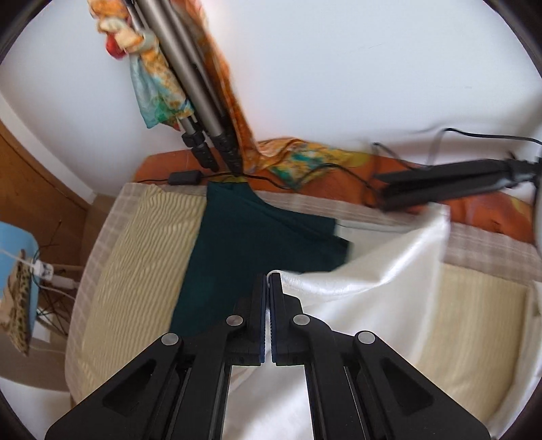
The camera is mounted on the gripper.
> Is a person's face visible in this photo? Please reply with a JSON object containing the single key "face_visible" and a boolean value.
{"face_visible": false}
> Please tell me the depth of the spot at pixel (x=149, y=169) as seen from the camera. (in centimeters) Answer in a sentence.
The depth of the spot at pixel (x=149, y=169) is 38.1 cm.
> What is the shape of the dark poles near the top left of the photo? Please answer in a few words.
Long, straight and cylindrical
> depth from camera for the green garment located at (x=244, y=244)
(in centimeters) Answer in a sentence.
Seen from the camera, the green garment located at (x=244, y=244) lies at a depth of 21.1 cm.
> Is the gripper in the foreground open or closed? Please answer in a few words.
Closed, or very nearly so
> How far does the camera sit from the white garment located at (x=366, y=298)? (in centimeters) Answer in a sentence.
The picture puts the white garment located at (x=366, y=298) at a depth of 15.2 cm.
